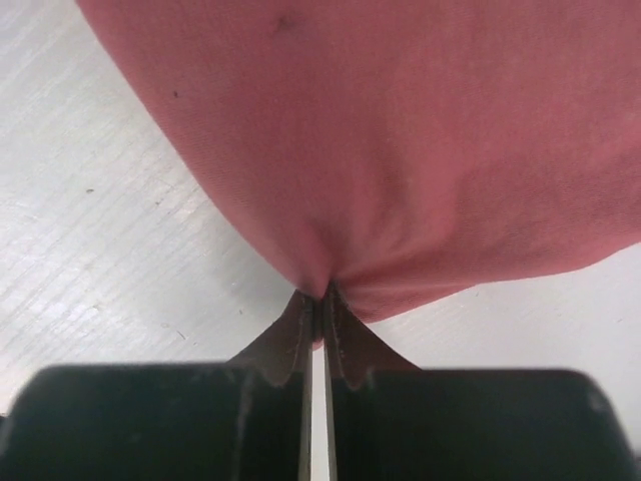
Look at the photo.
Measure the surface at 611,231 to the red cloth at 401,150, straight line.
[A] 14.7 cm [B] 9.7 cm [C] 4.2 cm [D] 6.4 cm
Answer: [B] 9.7 cm
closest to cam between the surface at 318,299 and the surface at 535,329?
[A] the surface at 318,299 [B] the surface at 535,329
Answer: [A] the surface at 318,299
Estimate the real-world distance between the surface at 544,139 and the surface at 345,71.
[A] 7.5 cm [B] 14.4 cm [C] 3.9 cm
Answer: [A] 7.5 cm
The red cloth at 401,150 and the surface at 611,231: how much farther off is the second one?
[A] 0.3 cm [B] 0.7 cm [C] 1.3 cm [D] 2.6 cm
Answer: [D] 2.6 cm
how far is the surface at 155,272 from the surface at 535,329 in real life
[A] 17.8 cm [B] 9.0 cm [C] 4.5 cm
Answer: [A] 17.8 cm
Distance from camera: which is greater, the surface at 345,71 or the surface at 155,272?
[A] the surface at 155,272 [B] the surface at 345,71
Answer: [A] the surface at 155,272
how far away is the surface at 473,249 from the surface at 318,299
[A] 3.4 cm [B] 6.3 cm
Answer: [B] 6.3 cm
